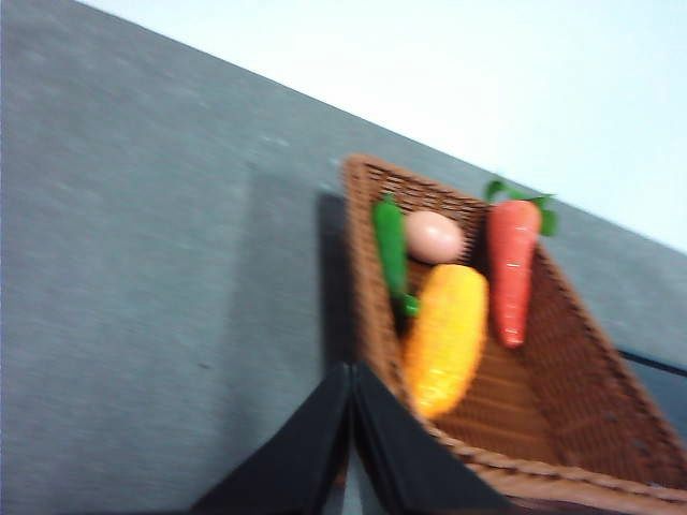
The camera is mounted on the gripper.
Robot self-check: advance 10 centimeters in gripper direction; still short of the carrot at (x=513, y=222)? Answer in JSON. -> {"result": true}
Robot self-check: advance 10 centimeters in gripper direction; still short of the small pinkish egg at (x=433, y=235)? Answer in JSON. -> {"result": true}
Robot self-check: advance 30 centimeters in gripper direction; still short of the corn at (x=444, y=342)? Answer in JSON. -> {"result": false}
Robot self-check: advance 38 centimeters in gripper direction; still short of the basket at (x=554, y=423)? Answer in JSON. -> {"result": false}
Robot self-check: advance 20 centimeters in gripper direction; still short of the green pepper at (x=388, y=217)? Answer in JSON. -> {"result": true}
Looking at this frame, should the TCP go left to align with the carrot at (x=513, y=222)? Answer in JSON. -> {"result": false}
